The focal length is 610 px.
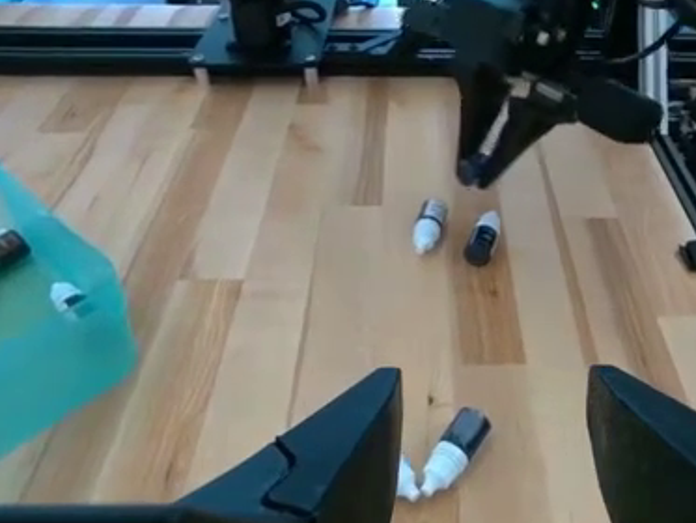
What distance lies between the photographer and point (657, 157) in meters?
0.493

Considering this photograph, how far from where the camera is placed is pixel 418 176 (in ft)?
1.617

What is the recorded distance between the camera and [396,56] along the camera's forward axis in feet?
2.043

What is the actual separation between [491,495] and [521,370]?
0.080 meters

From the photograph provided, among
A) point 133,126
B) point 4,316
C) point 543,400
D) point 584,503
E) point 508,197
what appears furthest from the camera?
point 133,126

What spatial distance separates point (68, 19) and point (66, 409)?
0.569 m

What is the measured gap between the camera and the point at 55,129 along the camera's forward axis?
0.581 metres

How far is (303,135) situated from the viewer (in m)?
0.552

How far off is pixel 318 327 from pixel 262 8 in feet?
1.216

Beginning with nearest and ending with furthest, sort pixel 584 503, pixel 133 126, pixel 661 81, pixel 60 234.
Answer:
pixel 584 503 → pixel 60 234 → pixel 661 81 → pixel 133 126

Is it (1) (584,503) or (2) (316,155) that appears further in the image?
(2) (316,155)

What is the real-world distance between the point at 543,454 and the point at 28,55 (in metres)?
0.635

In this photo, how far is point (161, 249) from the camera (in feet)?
1.458

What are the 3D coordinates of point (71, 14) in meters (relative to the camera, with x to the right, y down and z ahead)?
(-0.315, -0.286, 0.773)

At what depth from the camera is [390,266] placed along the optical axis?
41.2 centimetres

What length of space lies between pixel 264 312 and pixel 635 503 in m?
0.325

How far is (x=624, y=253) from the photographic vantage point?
0.403 meters

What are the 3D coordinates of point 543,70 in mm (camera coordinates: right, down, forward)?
(120, -117, 361)

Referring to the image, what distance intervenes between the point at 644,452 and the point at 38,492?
313 mm

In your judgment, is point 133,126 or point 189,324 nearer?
point 189,324

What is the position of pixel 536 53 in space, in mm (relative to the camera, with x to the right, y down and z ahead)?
(109, -120, 341)

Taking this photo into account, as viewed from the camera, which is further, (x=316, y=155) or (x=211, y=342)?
(x=316, y=155)

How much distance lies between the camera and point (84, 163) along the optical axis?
1.757 feet
